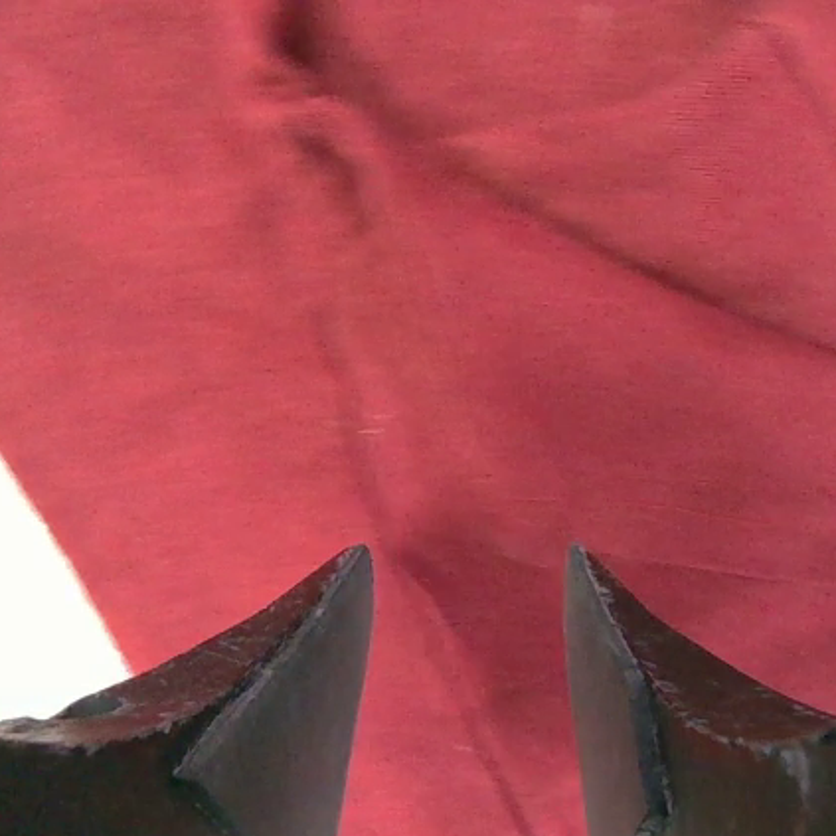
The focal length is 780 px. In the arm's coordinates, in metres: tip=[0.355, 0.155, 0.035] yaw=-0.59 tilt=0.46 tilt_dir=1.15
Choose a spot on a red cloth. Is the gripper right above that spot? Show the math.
Red cloth: at (720, 295)
Spot straight below the gripper: (474, 521)
Gap right in the image ≈ 0.045 m
Gap up in the image ≈ 0.049 m
Image right, in the arm's axes = (cos(yaw), sin(yaw)) = (cos(-0.59), sin(-0.59)) = (0.831, -0.556)
Image up, in the arm's axes = (-sin(yaw), cos(yaw)) = (0.556, 0.831)
Move = gap right * image right + gap up * image up = 0.045 * (0.831, -0.556) + 0.049 * (0.556, 0.831) = (0.065, 0.016) m
Goal = tip + move = (0.355, 0.155) + (0.065, 0.016) = (0.420, 0.171) m
Distance to move = sqrt(0.065^2 + 0.016^2) = 0.067 m
Lined up (within 0.02 m)? 0.067 >= 0.02, so no
